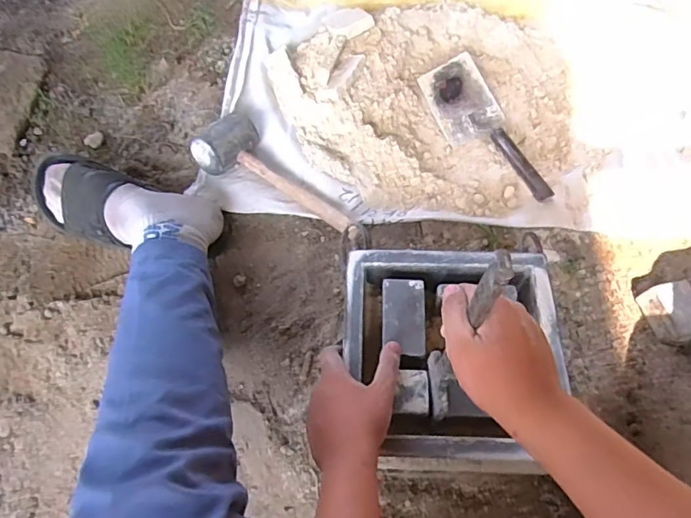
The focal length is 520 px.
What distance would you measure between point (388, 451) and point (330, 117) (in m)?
0.54

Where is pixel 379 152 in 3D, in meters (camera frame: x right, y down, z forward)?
(0.054, -0.171, 0.838)

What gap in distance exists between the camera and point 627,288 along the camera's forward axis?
2.470 ft

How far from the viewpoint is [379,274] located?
2.135 ft

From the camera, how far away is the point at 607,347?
715 mm

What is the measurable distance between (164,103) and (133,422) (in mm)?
639

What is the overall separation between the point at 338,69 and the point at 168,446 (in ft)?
2.14

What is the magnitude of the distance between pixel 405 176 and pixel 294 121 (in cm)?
20.9

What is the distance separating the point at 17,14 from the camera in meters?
0.98

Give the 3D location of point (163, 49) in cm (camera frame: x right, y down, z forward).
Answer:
(-33.4, -38.5, 96.3)

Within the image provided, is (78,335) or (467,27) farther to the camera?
(467,27)

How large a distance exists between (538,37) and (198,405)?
0.85 meters

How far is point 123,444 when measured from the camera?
0.43 m

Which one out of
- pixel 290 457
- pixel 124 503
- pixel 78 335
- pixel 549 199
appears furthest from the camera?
pixel 549 199

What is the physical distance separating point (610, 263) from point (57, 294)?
815mm

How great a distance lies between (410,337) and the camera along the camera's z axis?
59.8 cm

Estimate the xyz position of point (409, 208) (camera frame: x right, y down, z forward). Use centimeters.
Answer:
(9.9, -7.8, 80.8)

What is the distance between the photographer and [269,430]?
68.0 centimetres

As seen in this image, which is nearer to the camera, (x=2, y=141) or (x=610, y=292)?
(x=610, y=292)

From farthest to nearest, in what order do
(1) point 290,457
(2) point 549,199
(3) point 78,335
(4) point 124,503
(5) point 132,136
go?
(5) point 132,136 → (2) point 549,199 → (3) point 78,335 → (1) point 290,457 → (4) point 124,503

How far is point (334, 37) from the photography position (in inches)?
35.00

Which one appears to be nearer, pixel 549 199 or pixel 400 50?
pixel 549 199

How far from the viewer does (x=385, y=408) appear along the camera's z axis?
1.736ft
